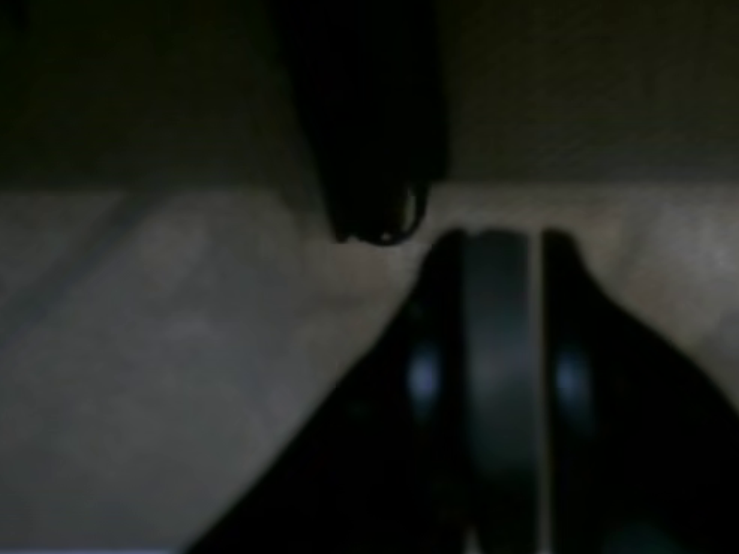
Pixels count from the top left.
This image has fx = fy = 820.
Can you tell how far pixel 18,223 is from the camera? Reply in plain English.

That's 806 millimetres.

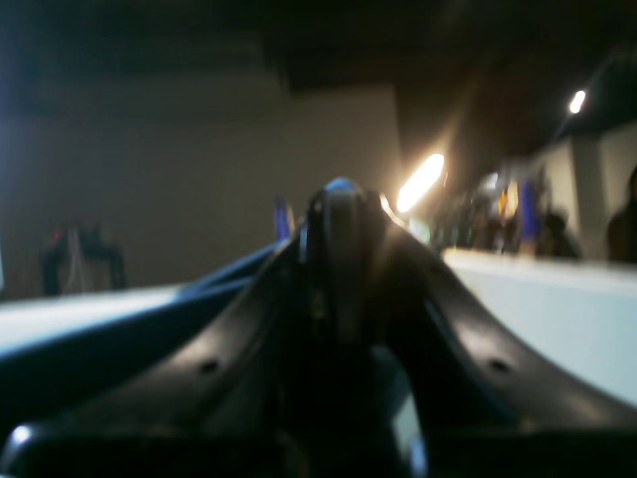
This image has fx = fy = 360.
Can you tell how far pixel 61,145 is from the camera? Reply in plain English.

That's 3479 millimetres.

